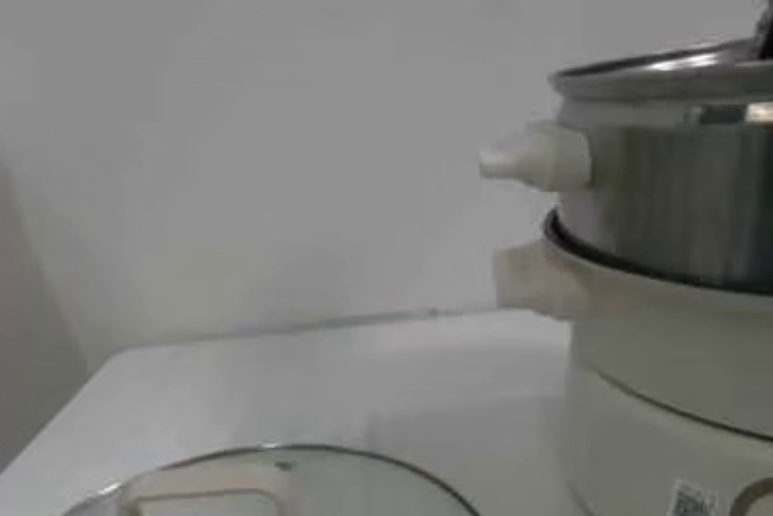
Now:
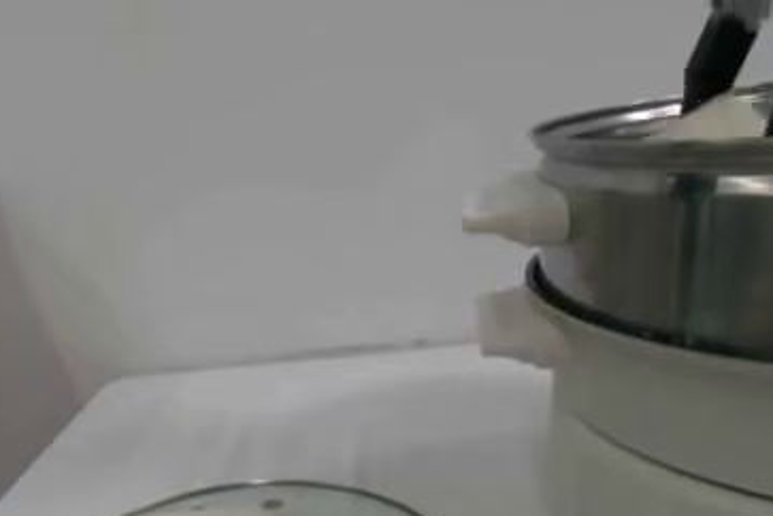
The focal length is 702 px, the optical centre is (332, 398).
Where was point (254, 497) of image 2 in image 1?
[266, 459]
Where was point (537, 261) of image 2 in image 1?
[555, 214]
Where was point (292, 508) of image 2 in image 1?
[305, 469]
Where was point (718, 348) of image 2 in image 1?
[746, 288]
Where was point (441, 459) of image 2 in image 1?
[454, 423]
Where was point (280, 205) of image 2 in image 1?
[289, 170]
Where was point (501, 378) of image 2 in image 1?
[514, 344]
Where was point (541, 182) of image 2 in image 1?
[561, 126]
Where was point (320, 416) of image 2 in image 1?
[330, 383]
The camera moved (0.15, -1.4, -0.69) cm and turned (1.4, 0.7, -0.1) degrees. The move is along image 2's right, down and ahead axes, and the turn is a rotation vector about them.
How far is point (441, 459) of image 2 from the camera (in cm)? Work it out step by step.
In image 1: (454, 423)
Lens distortion: small
Without the rotation = (454, 423) rotated by (-1.4, -0.7, 0.1) degrees = (445, 440)
Shift in y = 440 − 459 = -19 px
Pixels from centre = 440 − 398 = 42 px
Depth = (focal length × move down − pixels from centre × move ahead) ÷ shift = (702 × (-1.4) − 42 × (-0.69)) ÷ (-19) = (-982.8 − (-28.98)) ÷ (-19) = -953.82 ÷ (-19) = 50.2 cm
